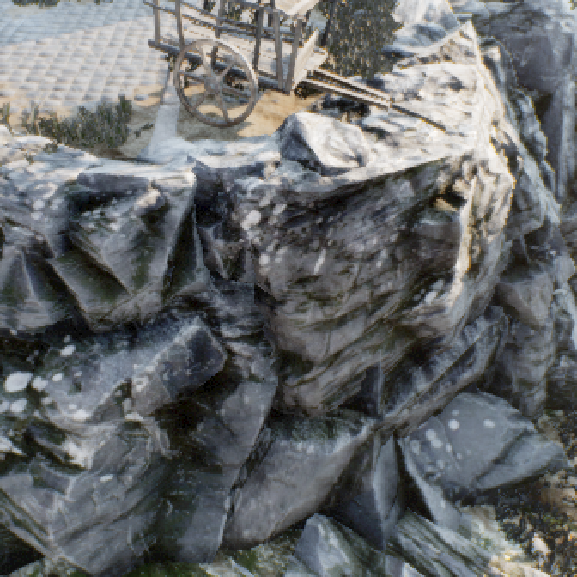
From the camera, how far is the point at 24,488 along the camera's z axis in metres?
7.18

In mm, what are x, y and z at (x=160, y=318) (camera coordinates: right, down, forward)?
(-1641, 350, 6887)

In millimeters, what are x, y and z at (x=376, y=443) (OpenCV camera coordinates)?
(1439, 2571, 9874)

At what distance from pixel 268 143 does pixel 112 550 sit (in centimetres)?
663

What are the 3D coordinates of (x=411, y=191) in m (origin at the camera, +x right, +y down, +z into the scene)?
(1.43, -1.19, 6.61)

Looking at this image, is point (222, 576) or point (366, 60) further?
point (222, 576)

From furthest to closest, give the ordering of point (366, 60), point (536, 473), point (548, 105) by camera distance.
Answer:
point (536, 473) > point (548, 105) > point (366, 60)

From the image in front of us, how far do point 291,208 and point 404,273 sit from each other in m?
2.10

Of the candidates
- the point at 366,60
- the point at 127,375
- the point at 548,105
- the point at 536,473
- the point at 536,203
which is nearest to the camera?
the point at 127,375

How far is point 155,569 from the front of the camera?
9.53 m

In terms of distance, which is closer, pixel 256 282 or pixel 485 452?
pixel 256 282

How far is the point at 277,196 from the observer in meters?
6.13

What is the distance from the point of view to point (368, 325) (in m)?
7.77

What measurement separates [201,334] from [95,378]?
1.41 meters

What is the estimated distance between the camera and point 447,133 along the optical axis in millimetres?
7045

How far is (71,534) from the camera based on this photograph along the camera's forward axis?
7.81 meters

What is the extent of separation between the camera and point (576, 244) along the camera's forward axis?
12.7 meters

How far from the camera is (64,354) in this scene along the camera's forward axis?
22.7ft

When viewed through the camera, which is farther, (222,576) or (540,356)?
(540,356)

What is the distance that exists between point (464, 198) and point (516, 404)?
676cm

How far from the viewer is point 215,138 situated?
277 inches

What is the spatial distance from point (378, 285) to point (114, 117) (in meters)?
4.09

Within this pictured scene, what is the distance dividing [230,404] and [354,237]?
299 centimetres
